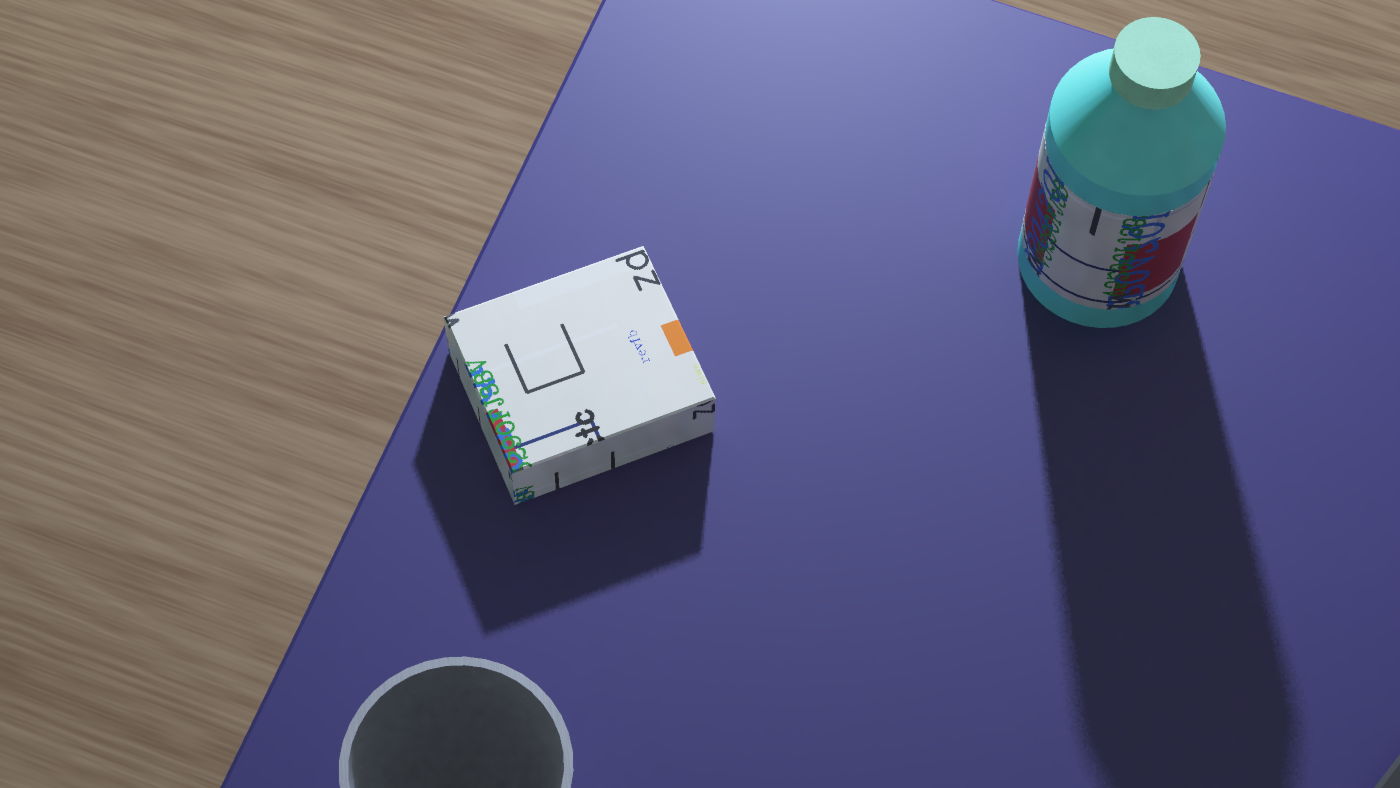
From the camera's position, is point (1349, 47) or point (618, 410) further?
point (1349, 47)

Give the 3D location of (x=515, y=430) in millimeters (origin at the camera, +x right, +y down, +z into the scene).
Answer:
(-68, 13, 1027)

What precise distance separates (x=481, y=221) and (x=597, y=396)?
2.609 ft

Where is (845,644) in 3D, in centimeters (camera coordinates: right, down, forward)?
(5.3, 9.2, 102.1)

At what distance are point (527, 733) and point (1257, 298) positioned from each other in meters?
0.35

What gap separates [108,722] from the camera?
165.3cm

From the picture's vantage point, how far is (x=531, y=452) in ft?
3.36

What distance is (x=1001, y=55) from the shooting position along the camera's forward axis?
1141 mm

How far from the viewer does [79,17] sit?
188.2 cm

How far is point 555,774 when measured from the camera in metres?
0.92

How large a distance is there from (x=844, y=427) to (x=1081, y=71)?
0.533 ft

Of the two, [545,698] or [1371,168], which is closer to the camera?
[545,698]

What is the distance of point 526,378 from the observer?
103.7 cm

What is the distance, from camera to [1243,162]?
3.673 feet

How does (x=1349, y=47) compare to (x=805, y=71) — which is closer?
(x=805, y=71)

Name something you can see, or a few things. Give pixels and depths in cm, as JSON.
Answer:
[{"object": "bottle", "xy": [1121, 177], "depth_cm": 99.4}]

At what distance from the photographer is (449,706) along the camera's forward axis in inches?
36.72

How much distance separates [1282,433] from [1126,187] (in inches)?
5.21
